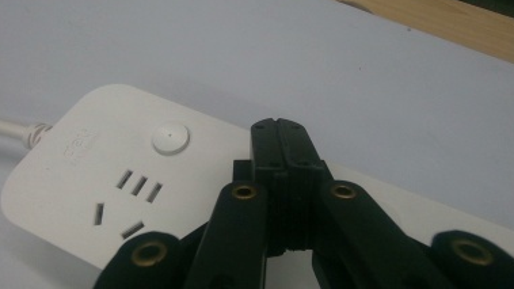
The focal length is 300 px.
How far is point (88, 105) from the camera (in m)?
0.124
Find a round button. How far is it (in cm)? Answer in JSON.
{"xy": [170, 139], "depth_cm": 11.6}
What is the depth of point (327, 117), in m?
0.169
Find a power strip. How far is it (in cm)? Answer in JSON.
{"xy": [121, 177], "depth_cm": 10.8}
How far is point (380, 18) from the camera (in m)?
0.219
